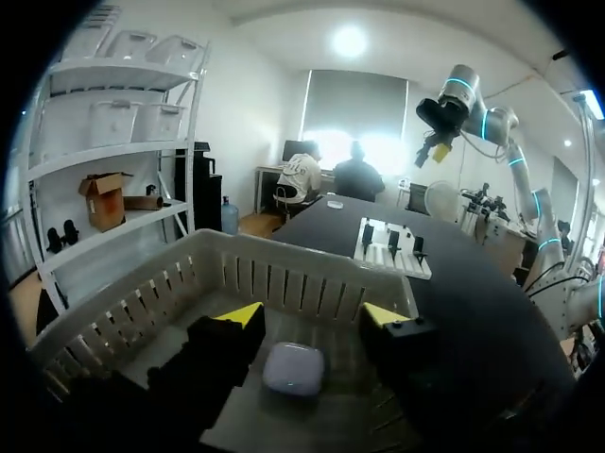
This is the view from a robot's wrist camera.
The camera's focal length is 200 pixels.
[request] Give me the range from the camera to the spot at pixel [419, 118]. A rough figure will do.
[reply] Maybe 2.3 metres.
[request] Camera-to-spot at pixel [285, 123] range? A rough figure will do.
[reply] The spot at pixel [285, 123] sits about 2.9 metres away.
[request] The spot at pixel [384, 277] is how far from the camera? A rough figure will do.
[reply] 0.2 metres from the camera.
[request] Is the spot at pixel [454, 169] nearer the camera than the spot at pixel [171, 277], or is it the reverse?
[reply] The spot at pixel [171, 277] is in front.
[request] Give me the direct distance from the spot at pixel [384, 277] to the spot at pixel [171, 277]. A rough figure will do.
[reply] Close to 0.2 metres.
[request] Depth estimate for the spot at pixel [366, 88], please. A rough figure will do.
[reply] I'd estimate 2.4 metres.
